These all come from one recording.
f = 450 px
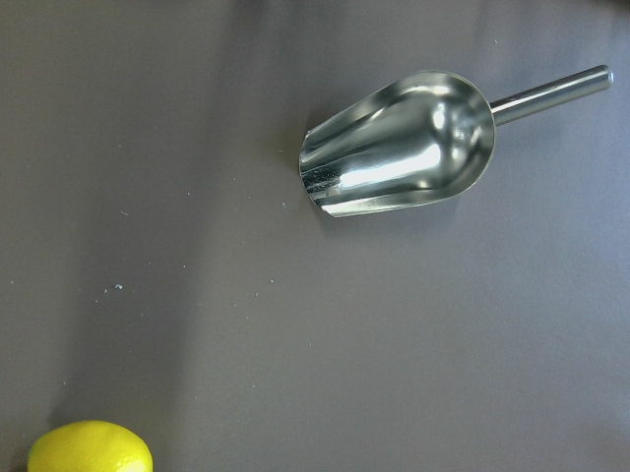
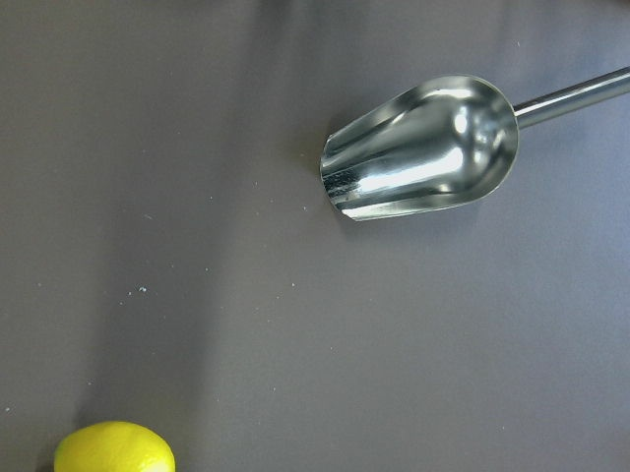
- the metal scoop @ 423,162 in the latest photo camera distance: 35.3 centimeters.
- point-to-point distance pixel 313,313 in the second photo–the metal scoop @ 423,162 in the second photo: 15.0 centimeters.
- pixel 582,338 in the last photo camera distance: 39.1 centimeters.
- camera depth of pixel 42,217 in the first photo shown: 34.9 centimeters.
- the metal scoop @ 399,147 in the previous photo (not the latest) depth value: 35.2 centimeters.
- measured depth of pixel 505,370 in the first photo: 39.4 centimeters.
